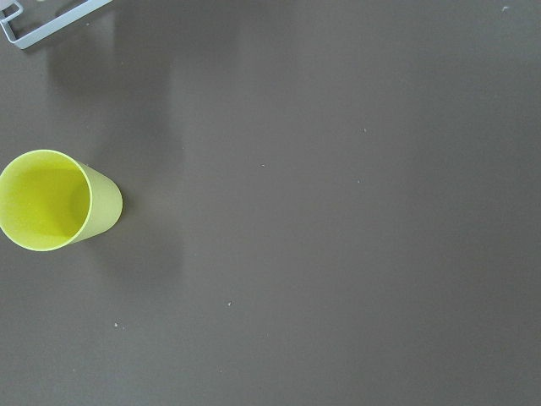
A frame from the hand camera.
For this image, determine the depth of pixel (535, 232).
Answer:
approx. 36.1 centimetres
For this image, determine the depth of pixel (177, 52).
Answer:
approx. 37.6 centimetres
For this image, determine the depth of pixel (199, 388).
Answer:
approx. 36.7 centimetres
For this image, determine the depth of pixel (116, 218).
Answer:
approx. 36.3 centimetres
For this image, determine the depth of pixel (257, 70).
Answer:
approx. 37.3 centimetres
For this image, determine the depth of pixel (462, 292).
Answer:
approx. 36.2 centimetres
